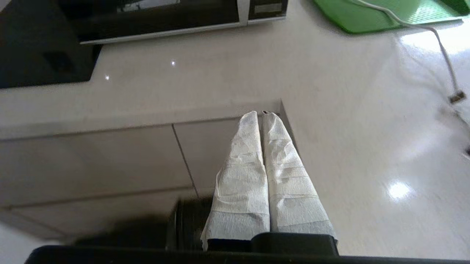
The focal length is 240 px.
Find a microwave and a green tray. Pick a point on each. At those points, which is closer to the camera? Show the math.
Microwave: at (107, 21), depth ≈ 50.0 cm
Green tray: at (360, 19), depth ≈ 59.5 cm
Compare the depths: 50.0 < 59.5
Answer: microwave
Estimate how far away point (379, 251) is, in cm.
29.5
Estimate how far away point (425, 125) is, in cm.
41.0
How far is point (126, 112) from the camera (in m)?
0.439
